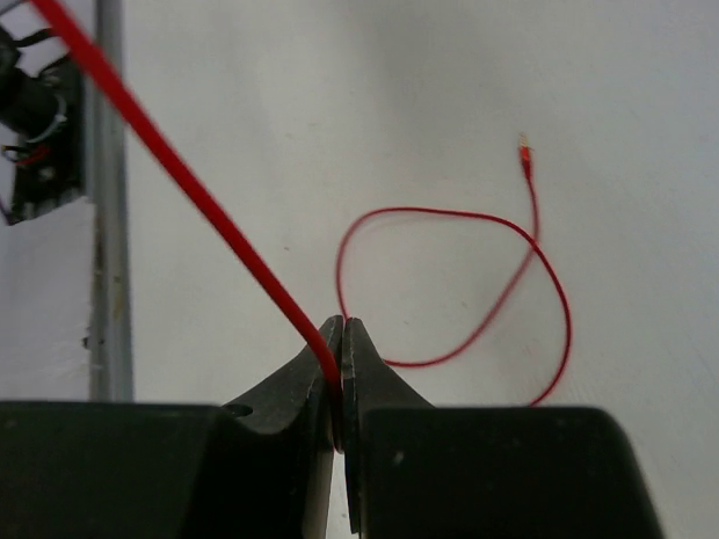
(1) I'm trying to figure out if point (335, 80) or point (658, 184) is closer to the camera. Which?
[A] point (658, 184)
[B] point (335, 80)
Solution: [A]
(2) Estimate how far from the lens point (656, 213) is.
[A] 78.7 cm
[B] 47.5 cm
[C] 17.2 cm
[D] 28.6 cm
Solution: [D]
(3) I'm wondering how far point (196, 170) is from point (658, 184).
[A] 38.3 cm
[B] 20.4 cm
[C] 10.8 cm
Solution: [A]
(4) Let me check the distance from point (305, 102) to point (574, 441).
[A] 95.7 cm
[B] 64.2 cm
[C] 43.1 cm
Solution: [C]
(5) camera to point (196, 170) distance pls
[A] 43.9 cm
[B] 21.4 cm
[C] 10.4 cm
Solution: [A]
